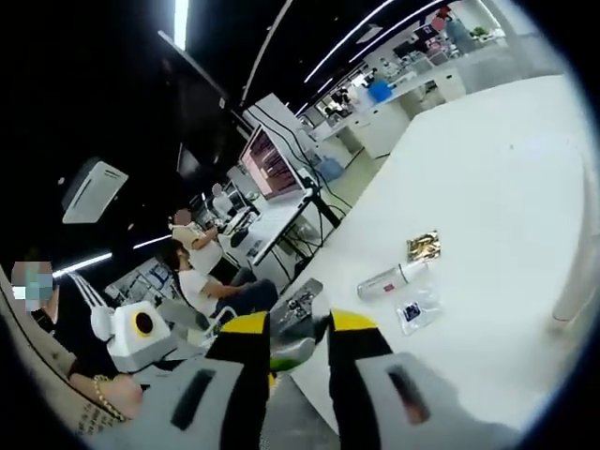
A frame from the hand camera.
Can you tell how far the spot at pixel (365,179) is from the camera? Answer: About 2630 millimeters from the camera.
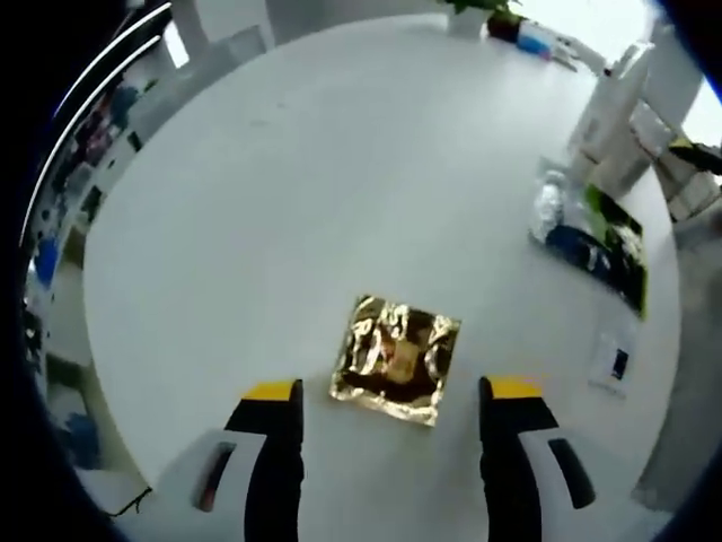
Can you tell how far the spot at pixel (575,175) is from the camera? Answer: About 175 millimeters from the camera.
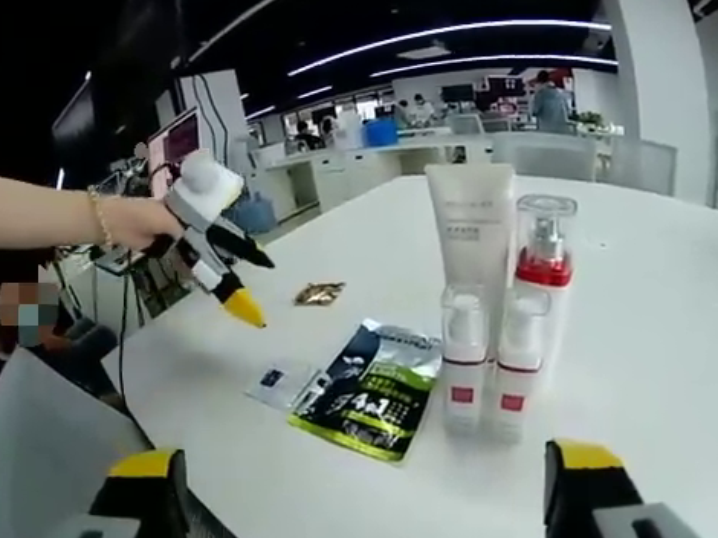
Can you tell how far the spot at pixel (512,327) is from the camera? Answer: About 166 millimeters from the camera.
